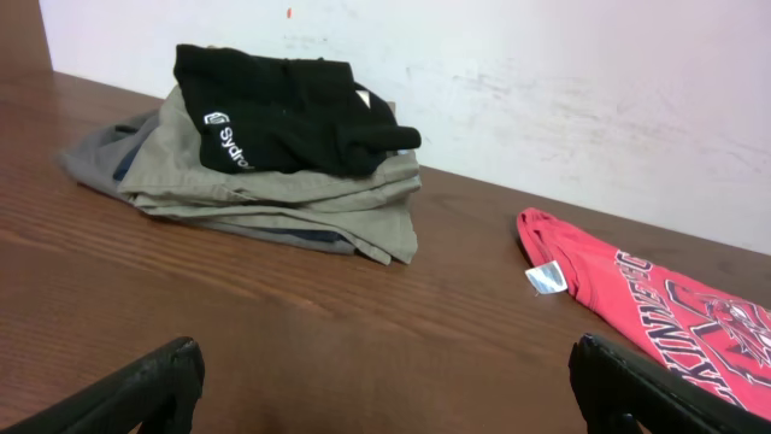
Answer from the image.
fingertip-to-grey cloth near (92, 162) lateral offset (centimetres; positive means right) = -28.3
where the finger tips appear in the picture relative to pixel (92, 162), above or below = below
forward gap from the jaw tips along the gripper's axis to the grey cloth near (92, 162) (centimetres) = 28.4
